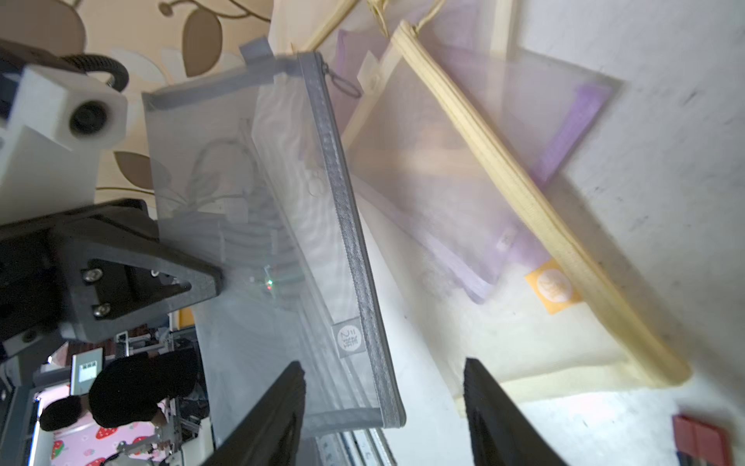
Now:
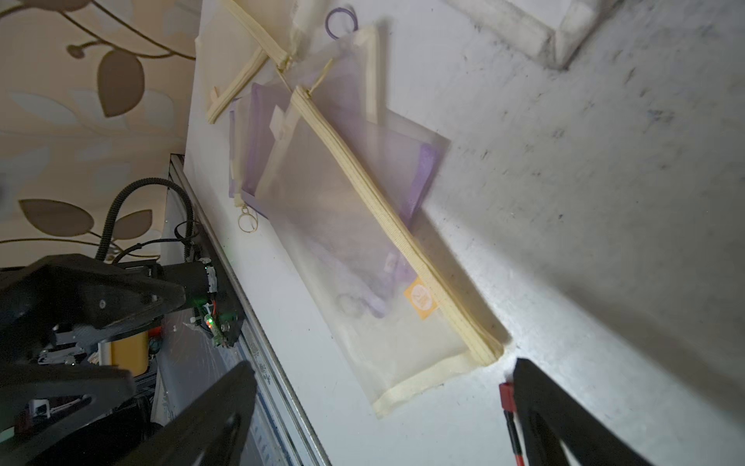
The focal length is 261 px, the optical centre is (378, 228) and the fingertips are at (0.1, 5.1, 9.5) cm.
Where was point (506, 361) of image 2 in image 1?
[688, 387]
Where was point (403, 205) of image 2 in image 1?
[536, 165]
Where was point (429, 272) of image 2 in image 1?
[573, 252]
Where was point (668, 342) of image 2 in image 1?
out of view
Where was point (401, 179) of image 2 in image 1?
[537, 133]
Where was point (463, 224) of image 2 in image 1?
[630, 196]
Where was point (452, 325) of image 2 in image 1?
[602, 326]
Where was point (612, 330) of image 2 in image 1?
out of view
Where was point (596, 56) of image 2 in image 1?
out of view
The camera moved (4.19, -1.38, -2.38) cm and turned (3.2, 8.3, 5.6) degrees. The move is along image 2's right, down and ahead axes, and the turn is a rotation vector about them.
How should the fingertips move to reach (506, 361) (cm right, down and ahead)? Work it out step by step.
Match in image 1: (688, 387)
Lens distortion: small
With the camera's turn undone = (688, 387) rotated by (-3.2, -8.3, -5.6) degrees = (629, 356)
Parallax in x = 629 − 506 = 123 px
Pixels from centre = 629 − 378 = 251 px
Depth = (focal length × move right − pixels from centre × move ahead) / parallax = (261 × 4.19 − 251 × (-2.38)) / 123 = (1093.59 − (-597.38)) / 123 = 1690.97 / 123 = 13.7 cm
Right of the camera ≈ 6.7 cm
Down from the camera ≈ 6.5 cm
Offset = (right, down, depth) − fingertips = (6.7, 6.5, 13.7) − (0.1, 5.1, 9.5) = (6.6, 1.4, 4.2) cm
Between the fingers? no
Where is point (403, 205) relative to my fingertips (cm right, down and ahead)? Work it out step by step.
Match in image 1: (536, 165)
Lens distortion: small
With the camera's turn undone = (536, 165) rotated by (-3.2, -8.3, -5.6) degrees = (481, 172)
Parallax in x = 481 − 403 = 78 px
Pixels from centre = 481 − 378 = 103 px
Depth = (focal length × move right − pixels from centre × move ahead) / parallax = (261 × 4.19 − 103 × (-2.38)) / 78 = (1093.59 − (-245.14)) / 78 = 1338.73 / 78 = 17.2 cm
Right of the camera = (x − centre x) × depth / focal length = (403 − 378) × 17.2 / 261 = 1.6 cm
Down from the camera = (y − centre y) × depth / focal length = (205 − 228) × 17.2 / 261 = -1.5 cm
Offset = (right, down, depth) − fingertips = (1.6, -1.5, 17.2) − (0.1, 5.1, 9.5) = (1.5, -6.6, 7.7) cm
Between the fingers? no
